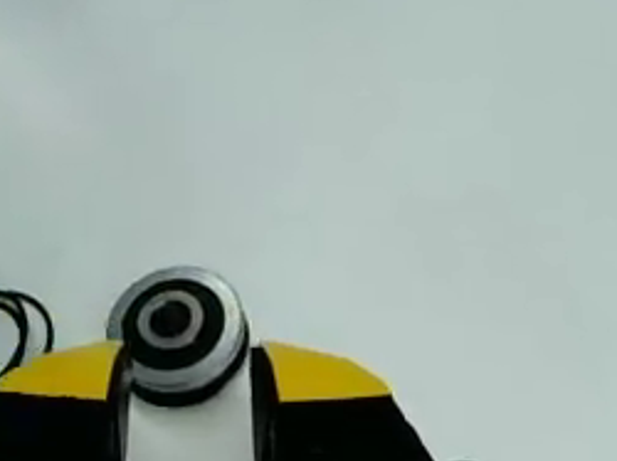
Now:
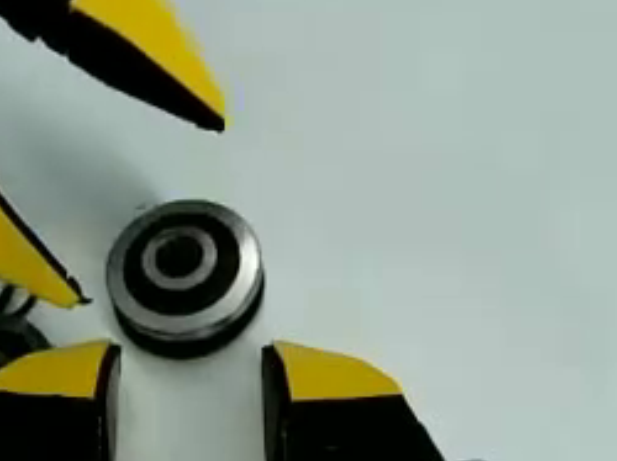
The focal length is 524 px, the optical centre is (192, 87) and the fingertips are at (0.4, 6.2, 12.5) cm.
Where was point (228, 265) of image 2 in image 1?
[214, 324]
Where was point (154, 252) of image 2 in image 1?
[148, 315]
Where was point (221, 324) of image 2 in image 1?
[209, 376]
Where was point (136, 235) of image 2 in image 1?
[132, 301]
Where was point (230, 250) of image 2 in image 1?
[216, 311]
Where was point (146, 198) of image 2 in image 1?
[139, 265]
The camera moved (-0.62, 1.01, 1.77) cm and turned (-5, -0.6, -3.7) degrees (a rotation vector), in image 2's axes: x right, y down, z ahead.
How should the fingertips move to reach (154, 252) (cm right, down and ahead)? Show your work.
In image 1: (148, 315)
Lens distortion: too large to triangulate
Depth ≈ 13.5 cm
Right of the camera ≈ -1.0 cm
Down from the camera ≈ 4.4 cm
From the fingertips = (right, down, depth) - fingertips = (-1.0, 4.4, 13.5) - (0.4, 6.2, 12.5) = (-1.4, -1.8, 1.0) cm
Would the fingertips close on that exact spot? maybe
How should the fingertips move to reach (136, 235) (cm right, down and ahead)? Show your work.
In image 1: (132, 301)
Lens distortion: too large to triangulate
Depth ≈ 14.4 cm
Right of the camera = (x - centre x) · depth / focal length = (136 - 192) · 14.4 / 524 = -1.5 cm
Down from the camera = (y - centre y) · depth / focal length = (235 - 87) · 14.4 / 524 = 4.1 cm
From the fingertips = (right, down, depth) - fingertips = (-1.5, 4.1, 14.4) - (0.4, 6.2, 12.5) = (-1.9, -2.1, 1.9) cm
Would the fingertips close on that exact spot? no
